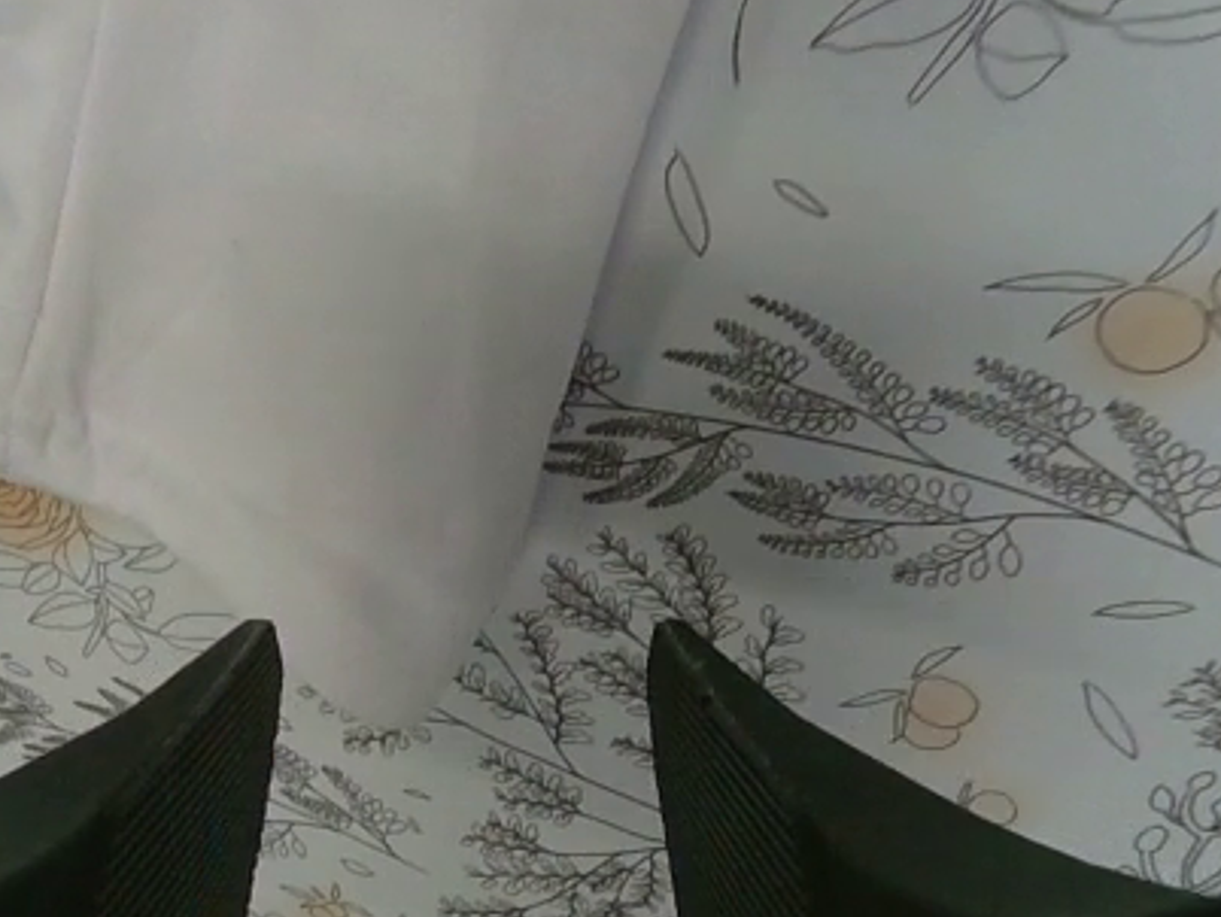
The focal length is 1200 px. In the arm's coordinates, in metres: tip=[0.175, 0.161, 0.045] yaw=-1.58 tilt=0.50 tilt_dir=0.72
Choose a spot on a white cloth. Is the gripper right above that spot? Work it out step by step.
White cloth: pixel (265, 53)
Where the gripper would land: (540, 520)
Gap right in the image ≈ -0.039 m
Gap up in the image ≈ 0.064 m
Image right, in the arm's axes = (cos(yaw), sin(yaw)) = (cos(-1.58), sin(-1.58)) = (-0.009, -1.000)
Image up, in the arm's axes = (-sin(yaw), cos(yaw)) = (1.000, -0.009)
Move = gap right × image right + gap up × image up = -0.039 × (-0.009, -1.000) + 0.064 × (1.000, -0.009) = (0.064, 0.038) m
New position = tip + move = (0.175, 0.161) + (0.064, 0.038) = (0.239, 0.199) m
Length of the move = √(0.064² + 0.038²) = 0.074 m
Lined up (within 0.02 m)? 0.074 ≥ 0.02, so no
